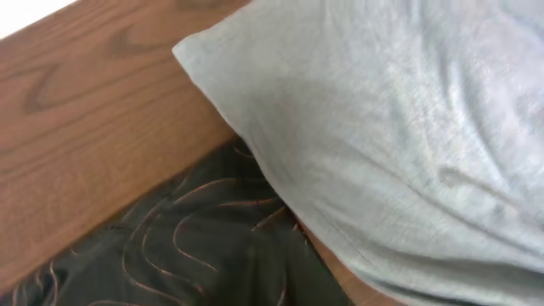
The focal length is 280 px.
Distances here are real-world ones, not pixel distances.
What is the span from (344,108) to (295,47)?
68mm

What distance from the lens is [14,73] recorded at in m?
0.260

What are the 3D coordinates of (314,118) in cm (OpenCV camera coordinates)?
(3.4, -2.6, 21.4)

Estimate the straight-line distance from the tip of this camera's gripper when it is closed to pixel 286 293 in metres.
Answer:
0.106

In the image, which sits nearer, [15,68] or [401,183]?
[401,183]

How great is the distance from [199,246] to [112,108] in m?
0.141

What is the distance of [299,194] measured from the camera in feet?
0.652

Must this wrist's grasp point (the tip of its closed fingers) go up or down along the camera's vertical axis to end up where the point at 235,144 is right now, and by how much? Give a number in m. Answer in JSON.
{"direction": "up", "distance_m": 0.041}

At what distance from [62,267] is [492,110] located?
33.2cm

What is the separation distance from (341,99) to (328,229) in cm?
9.9

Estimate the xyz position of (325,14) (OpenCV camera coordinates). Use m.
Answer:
(0.049, -0.119, 0.237)

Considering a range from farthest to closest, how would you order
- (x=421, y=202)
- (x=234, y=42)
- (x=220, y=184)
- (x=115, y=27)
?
(x=115, y=27) → (x=234, y=42) → (x=220, y=184) → (x=421, y=202)

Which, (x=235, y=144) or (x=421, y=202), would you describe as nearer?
(x=421, y=202)

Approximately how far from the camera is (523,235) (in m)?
0.171

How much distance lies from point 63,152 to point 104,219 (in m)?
0.072

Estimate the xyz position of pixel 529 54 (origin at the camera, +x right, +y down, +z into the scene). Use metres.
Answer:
(0.190, -0.071, 0.200)

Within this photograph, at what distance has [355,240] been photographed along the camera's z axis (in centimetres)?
18.2

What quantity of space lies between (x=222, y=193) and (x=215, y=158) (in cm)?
2.8

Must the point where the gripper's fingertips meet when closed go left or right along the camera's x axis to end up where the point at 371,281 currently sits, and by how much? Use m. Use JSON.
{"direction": "right", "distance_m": 0.066}

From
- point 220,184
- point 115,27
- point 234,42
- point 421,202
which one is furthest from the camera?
point 115,27

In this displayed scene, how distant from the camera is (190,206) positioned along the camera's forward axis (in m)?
0.206

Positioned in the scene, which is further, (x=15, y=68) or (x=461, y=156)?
(x=15, y=68)

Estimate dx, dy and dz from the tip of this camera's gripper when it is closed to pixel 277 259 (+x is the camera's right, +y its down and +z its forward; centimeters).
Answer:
(0.6, 3.9, 9.4)

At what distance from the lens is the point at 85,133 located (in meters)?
0.233

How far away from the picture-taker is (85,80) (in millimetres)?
248

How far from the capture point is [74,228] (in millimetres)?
211

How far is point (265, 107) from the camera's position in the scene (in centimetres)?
22.1
